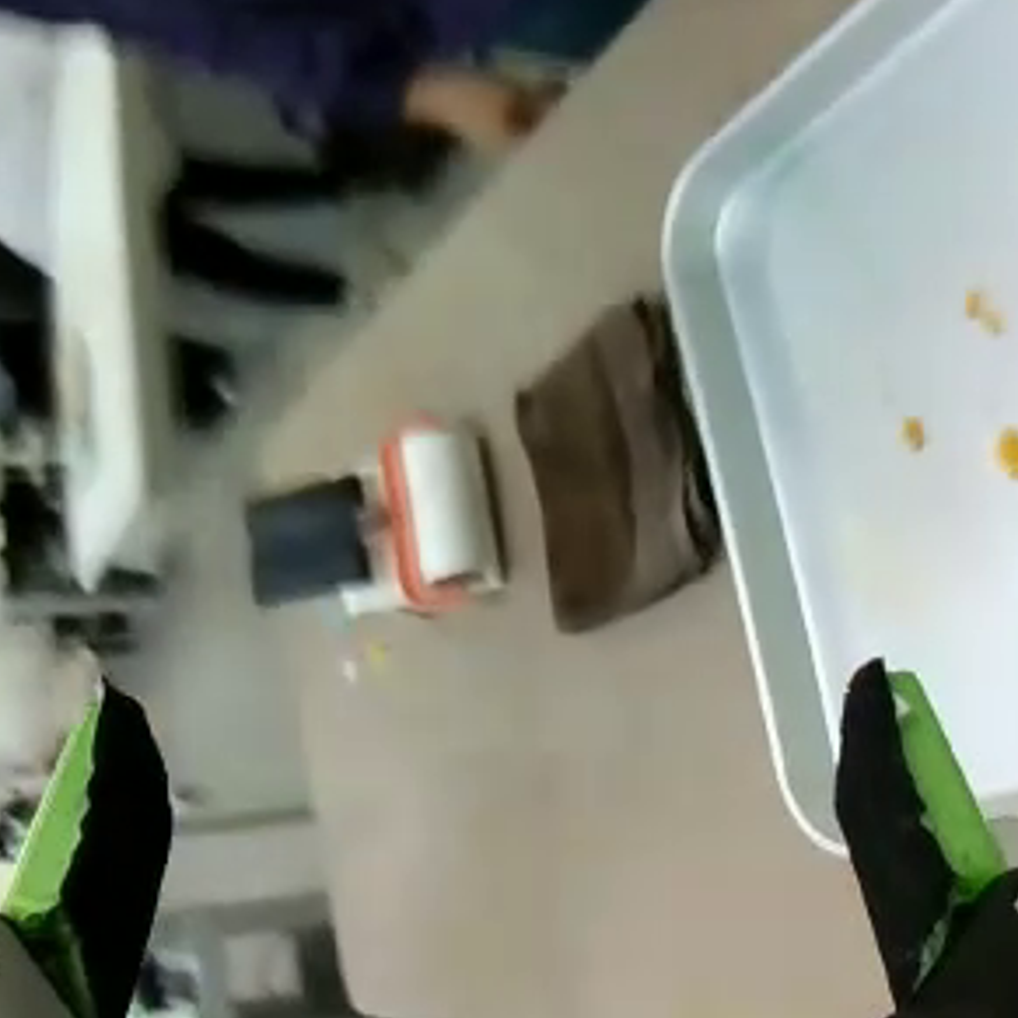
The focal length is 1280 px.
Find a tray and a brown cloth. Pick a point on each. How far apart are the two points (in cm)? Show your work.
Tray: at (988, 390), depth ~ 50.4 cm
Brown cloth: at (631, 522), depth ~ 71.9 cm
Difference across the image ~ 14.9 cm
Depth difference = 71.9 - 50.4 = 21.5 cm
Total distance = sqrt(difference across the image**2 + depth difference**2) = sqrt(14.9**2 + 21.5**2) = 26.2 cm
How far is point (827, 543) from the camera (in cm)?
58.9
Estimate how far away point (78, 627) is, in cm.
577.8
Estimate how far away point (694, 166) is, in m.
0.65
